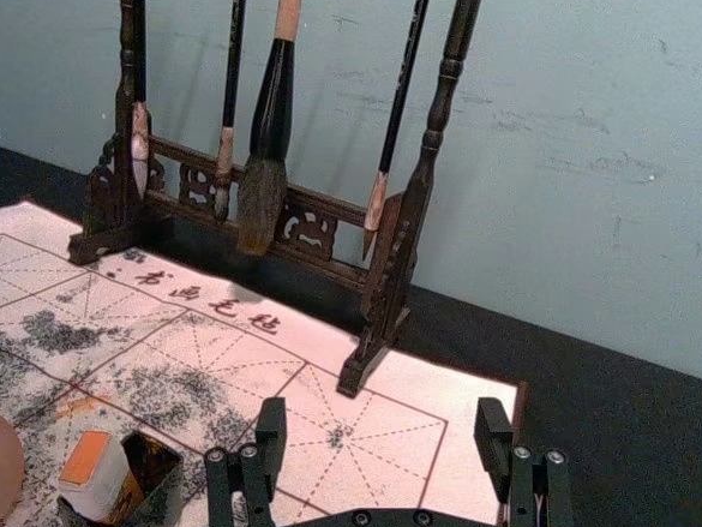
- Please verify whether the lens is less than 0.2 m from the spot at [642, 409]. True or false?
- false
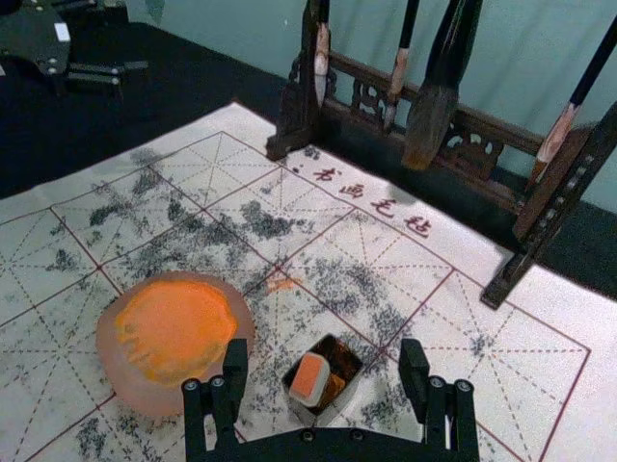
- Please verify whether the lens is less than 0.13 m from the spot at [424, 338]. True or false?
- false
